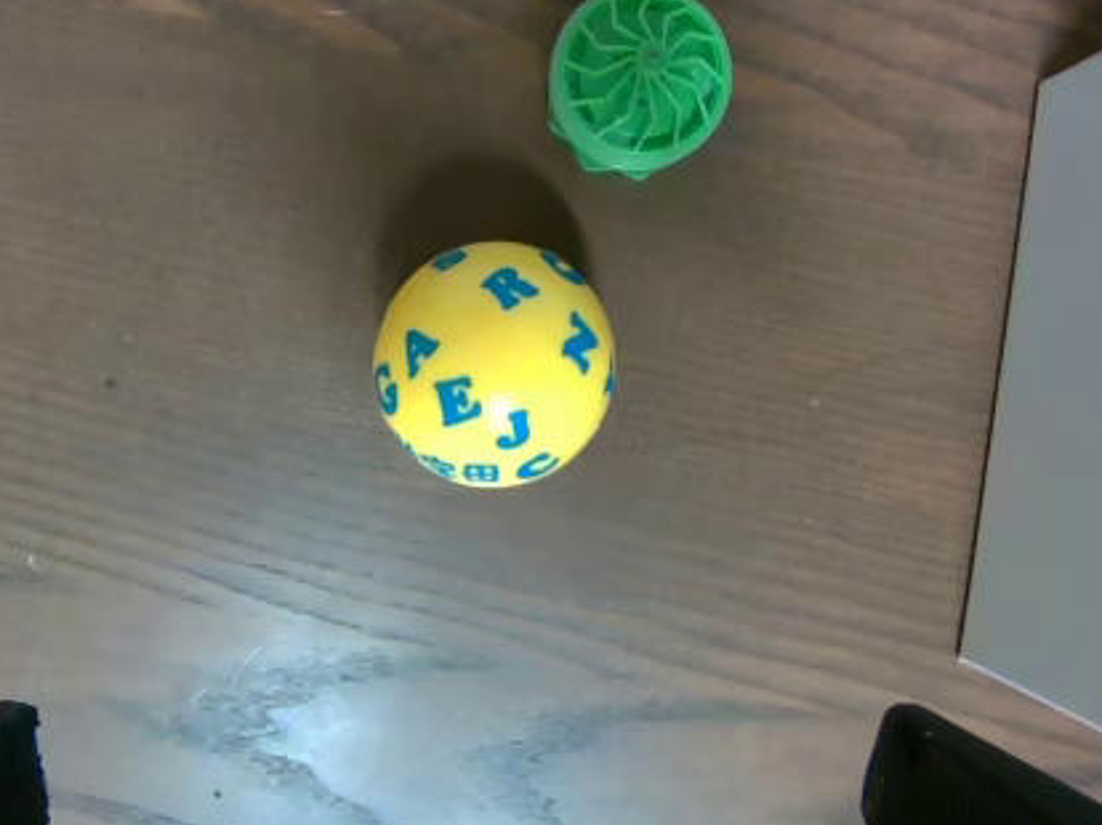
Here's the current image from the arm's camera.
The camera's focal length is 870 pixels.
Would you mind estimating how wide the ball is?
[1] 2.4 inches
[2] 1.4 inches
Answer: [1]
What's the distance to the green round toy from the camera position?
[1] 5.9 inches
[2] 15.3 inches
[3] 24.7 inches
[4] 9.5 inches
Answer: [4]
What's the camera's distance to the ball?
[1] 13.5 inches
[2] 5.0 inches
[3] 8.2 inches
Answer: [3]
